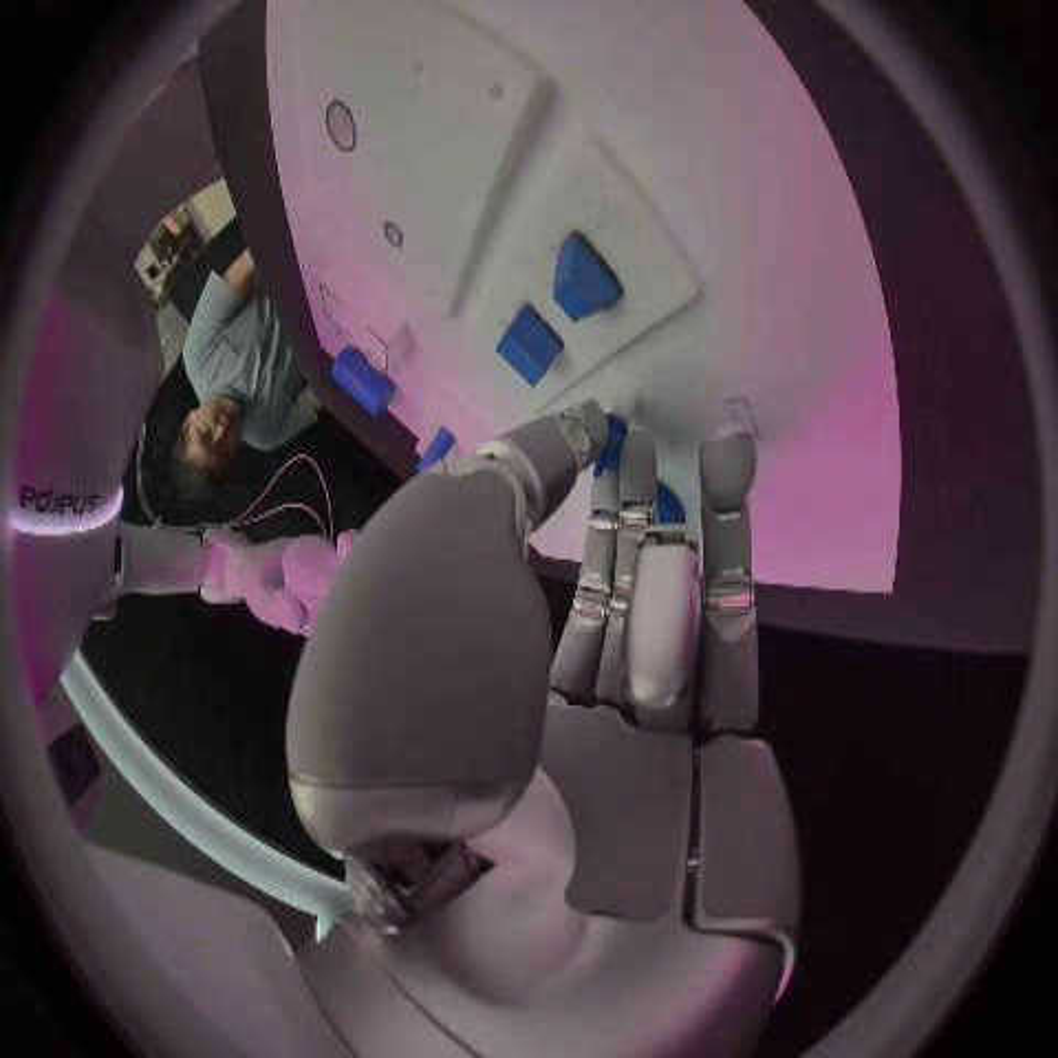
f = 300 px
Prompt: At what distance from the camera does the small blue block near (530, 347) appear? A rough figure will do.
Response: 11cm

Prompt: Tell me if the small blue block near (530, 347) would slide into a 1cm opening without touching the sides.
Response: No

